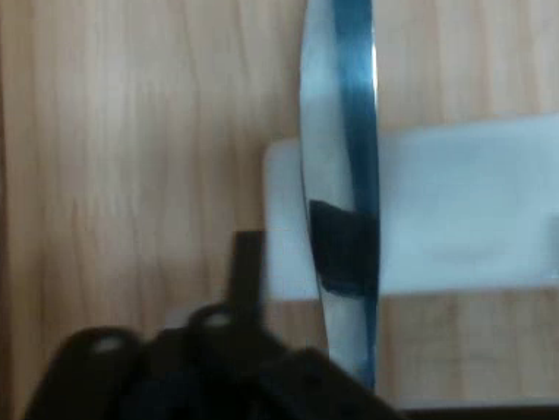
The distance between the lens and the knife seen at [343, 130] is 21.1 cm.
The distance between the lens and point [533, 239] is 21.4 cm.
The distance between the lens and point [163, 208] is 26.2 cm.
